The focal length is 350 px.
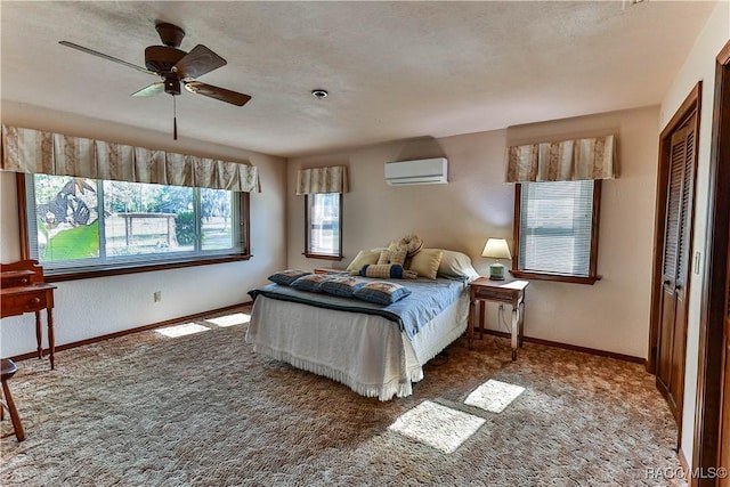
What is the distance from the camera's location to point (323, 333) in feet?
9.18

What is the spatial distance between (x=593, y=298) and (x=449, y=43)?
114 inches

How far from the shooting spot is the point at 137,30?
192 centimetres

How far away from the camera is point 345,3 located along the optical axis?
5.43 feet

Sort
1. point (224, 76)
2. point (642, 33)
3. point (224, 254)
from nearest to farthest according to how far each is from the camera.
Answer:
1. point (642, 33)
2. point (224, 76)
3. point (224, 254)

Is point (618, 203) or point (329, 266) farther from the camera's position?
point (329, 266)

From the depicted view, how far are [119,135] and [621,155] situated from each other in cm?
522

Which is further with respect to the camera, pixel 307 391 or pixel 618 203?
pixel 618 203

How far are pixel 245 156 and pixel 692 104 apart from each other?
16.1 feet

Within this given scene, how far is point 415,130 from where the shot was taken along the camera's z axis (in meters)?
4.00

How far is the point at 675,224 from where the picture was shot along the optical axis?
254 cm

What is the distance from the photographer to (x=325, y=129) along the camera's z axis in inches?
155

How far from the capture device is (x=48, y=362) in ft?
10.5

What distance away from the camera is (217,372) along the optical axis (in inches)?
119

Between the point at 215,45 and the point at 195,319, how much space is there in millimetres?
3571

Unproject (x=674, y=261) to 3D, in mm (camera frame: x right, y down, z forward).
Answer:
(2250, 133, 2512)

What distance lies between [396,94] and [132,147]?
303 cm

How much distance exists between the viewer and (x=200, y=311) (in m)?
4.72

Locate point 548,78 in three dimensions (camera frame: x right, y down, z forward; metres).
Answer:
(1.33, -1.20, 2.51)

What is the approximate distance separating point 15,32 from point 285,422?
2.79 metres

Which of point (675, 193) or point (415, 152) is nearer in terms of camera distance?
point (675, 193)

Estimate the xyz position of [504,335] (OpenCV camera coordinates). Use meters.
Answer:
(1.61, 1.06, 3.97)

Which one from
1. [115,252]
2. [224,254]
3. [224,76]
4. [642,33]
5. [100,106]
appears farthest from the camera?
[224,254]
